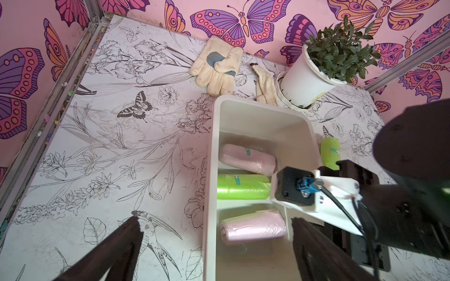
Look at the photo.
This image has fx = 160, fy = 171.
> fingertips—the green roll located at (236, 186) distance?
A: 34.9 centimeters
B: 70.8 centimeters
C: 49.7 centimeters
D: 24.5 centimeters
D
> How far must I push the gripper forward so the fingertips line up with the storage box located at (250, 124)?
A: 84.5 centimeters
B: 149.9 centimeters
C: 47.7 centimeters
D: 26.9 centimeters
D
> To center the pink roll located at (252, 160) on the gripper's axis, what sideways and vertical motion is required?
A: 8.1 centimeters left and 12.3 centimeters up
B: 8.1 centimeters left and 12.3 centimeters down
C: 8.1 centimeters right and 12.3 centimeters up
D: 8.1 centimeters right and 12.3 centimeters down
D
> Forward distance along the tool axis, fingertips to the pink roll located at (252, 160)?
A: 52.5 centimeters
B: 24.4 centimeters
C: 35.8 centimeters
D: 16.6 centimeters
B
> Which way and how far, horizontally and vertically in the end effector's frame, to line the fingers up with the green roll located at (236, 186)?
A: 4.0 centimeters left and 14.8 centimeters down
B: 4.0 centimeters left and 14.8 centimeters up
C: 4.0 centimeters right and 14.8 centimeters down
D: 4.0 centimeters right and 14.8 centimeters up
C
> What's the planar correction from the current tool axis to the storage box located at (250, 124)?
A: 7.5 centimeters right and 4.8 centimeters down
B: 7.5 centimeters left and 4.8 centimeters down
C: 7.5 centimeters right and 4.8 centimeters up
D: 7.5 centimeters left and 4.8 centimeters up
A
